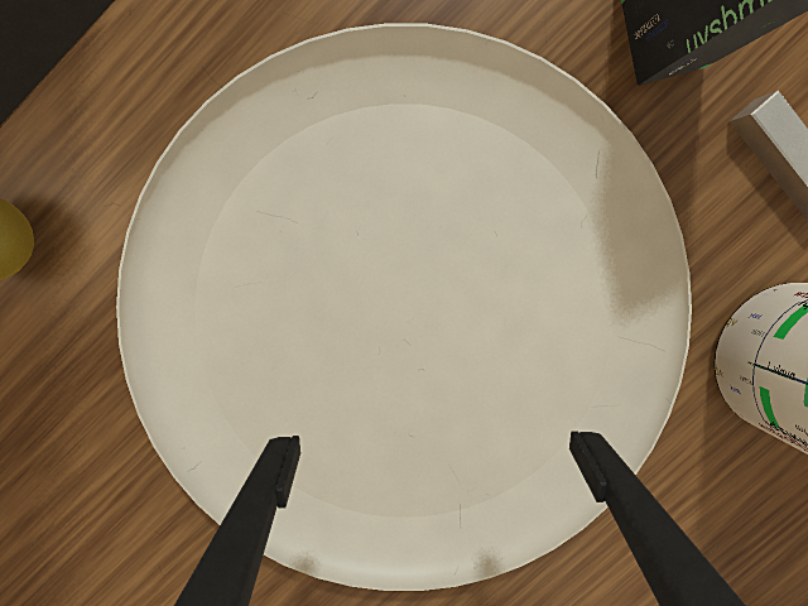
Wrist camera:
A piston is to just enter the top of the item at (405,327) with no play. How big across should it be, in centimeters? 26
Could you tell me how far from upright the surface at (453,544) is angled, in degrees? 68
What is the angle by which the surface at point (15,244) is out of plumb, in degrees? 10
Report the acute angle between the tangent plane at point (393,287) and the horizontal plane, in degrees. 0
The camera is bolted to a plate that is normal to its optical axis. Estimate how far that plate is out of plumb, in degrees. 83
